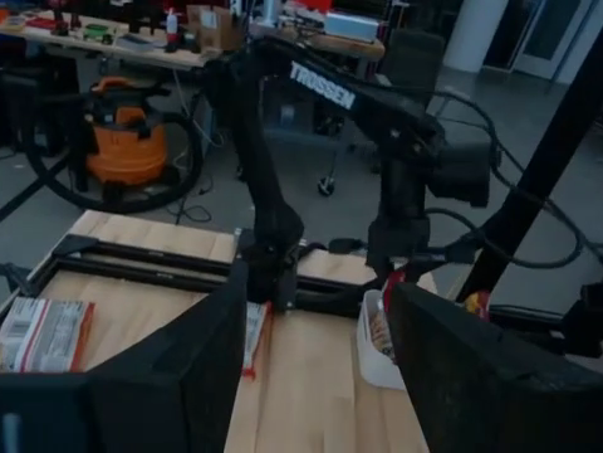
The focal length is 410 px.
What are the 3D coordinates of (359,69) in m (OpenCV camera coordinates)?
(0.365, -0.986, 2.587)

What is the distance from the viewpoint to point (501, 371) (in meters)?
0.062

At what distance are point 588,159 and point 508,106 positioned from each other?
116.9 cm

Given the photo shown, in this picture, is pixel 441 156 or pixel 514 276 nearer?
pixel 441 156

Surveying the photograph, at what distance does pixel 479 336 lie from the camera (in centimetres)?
7.4

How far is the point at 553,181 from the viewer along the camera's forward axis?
0.573 metres

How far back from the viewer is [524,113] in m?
5.090

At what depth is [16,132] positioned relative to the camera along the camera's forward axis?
2547 mm

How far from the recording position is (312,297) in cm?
73.7

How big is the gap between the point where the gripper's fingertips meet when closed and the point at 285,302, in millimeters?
612

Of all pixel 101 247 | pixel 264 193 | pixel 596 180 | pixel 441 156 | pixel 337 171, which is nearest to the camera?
pixel 441 156

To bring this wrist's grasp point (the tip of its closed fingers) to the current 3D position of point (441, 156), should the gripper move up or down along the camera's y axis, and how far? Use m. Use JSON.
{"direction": "up", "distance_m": 0.105}

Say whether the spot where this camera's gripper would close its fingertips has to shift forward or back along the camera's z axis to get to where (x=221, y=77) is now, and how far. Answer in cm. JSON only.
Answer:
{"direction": "forward", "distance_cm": 44.6}

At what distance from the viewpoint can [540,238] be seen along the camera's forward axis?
9.700 feet

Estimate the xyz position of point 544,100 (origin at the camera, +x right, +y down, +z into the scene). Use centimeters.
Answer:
(324.0, -168.4, 552.5)

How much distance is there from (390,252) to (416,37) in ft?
10.516

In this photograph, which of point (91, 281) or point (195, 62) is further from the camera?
point (195, 62)

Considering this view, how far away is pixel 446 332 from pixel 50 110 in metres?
2.726

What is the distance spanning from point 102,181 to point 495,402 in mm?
2638

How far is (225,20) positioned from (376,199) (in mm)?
1611

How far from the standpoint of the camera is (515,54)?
222.36 inches

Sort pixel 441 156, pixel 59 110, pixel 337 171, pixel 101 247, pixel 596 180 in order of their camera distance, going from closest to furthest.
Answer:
pixel 441 156, pixel 101 247, pixel 59 110, pixel 337 171, pixel 596 180

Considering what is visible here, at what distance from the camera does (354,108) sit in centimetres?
51.3

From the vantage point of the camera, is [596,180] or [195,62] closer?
[195,62]

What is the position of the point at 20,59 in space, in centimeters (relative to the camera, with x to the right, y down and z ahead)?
(-181.4, -107.4, 254.3)

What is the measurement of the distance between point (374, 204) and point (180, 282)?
236.6cm

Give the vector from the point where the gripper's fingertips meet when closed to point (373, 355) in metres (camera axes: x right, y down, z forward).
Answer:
(0.101, 0.172, 0.497)
